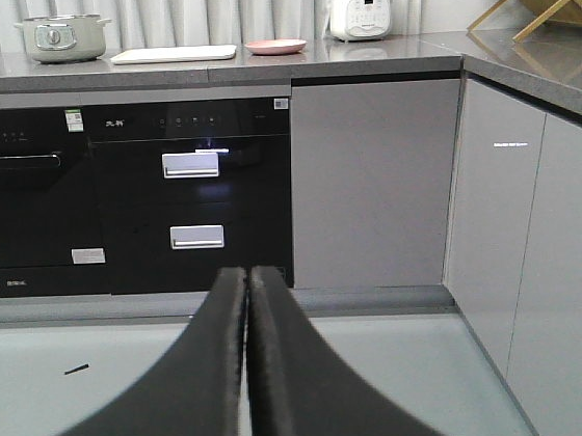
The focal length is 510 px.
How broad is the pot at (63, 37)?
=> roughly 0.14 m
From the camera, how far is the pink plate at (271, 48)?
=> Somewhere near 1.56 m.
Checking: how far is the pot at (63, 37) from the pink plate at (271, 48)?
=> They're about 0.63 m apart.
